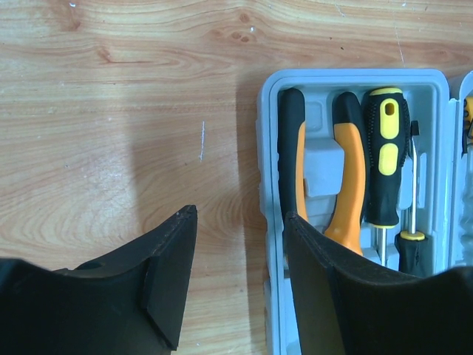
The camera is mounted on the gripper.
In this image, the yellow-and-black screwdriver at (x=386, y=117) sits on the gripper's right.
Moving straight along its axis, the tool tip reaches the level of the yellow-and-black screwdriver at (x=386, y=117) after 2.0 inches.
